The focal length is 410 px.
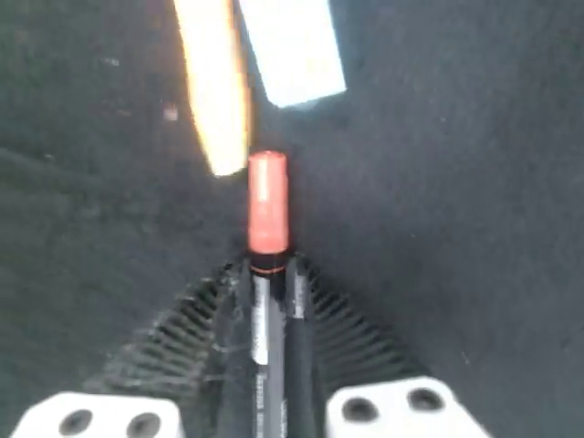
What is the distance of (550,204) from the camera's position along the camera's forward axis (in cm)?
12.2

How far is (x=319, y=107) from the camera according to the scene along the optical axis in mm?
109

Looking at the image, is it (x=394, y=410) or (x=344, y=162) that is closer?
(x=394, y=410)

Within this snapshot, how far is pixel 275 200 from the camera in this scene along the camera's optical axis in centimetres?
10.6

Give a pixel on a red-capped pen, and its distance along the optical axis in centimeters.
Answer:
(268,200), 10.5 centimeters

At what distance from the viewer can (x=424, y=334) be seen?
13.3 cm

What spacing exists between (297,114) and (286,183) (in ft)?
0.062

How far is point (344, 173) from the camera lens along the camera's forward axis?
0.377 feet

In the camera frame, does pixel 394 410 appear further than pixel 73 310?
No

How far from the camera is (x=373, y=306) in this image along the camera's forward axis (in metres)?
0.129

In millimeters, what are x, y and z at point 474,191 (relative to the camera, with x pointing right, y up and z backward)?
(54, 6, -119)

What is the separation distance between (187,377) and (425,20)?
0.100 metres

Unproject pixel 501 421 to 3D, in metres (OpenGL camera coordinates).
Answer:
(0.076, -0.074, -0.147)

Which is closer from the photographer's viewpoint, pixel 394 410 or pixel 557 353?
pixel 394 410

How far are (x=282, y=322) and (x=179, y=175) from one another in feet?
0.164

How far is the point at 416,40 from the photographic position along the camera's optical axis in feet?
0.346

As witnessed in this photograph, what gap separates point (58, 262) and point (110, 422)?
5.9 centimetres

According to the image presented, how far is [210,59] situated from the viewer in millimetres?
99
